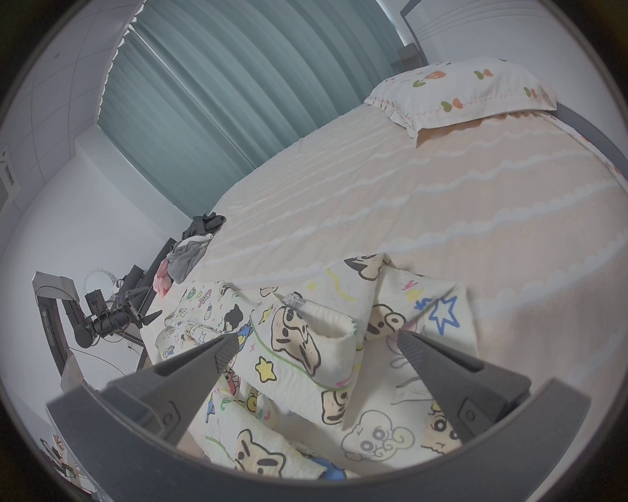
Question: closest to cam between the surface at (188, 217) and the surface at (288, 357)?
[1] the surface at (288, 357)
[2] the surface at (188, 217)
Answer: 1

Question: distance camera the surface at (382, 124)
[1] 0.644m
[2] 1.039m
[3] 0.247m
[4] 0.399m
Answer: 4

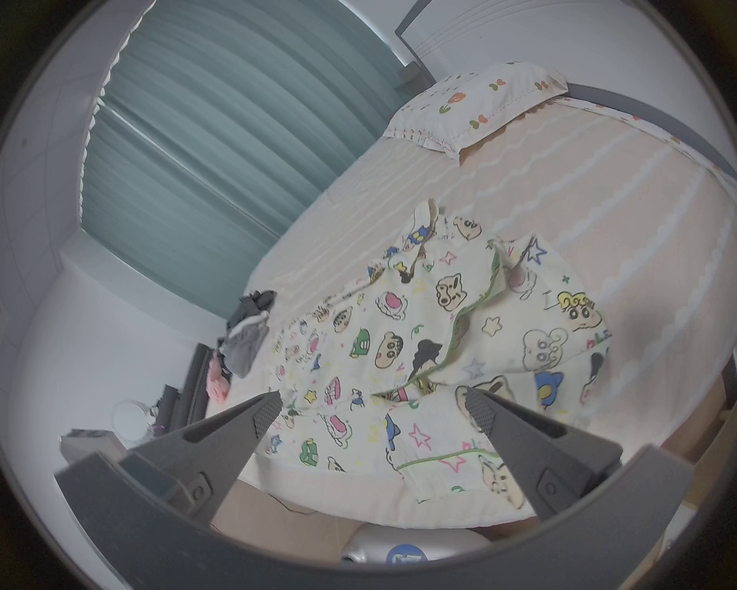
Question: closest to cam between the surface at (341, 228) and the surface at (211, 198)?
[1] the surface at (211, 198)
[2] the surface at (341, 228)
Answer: 2

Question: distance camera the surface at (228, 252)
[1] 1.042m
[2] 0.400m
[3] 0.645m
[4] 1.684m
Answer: 4

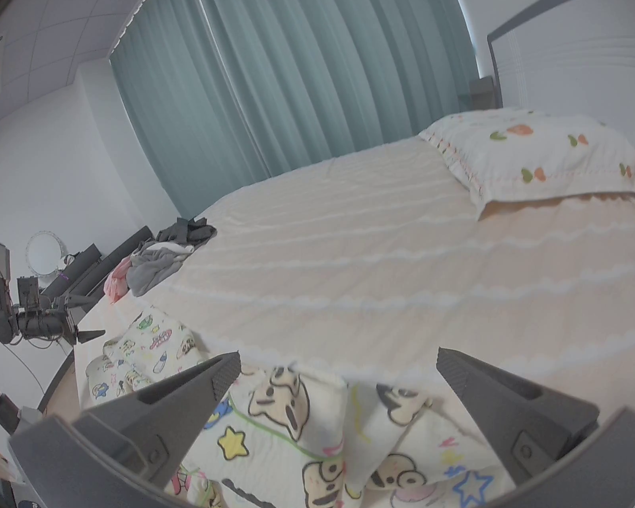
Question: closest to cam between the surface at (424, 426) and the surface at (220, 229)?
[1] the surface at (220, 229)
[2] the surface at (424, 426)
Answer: 2

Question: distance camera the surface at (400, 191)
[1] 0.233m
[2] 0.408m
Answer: 2

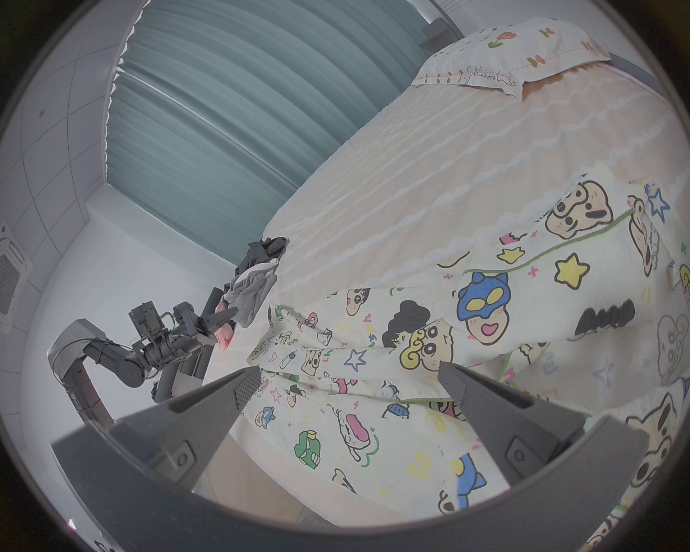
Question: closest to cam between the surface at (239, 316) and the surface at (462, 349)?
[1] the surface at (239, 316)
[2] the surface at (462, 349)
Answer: 2

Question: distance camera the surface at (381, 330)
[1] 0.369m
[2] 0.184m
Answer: 2

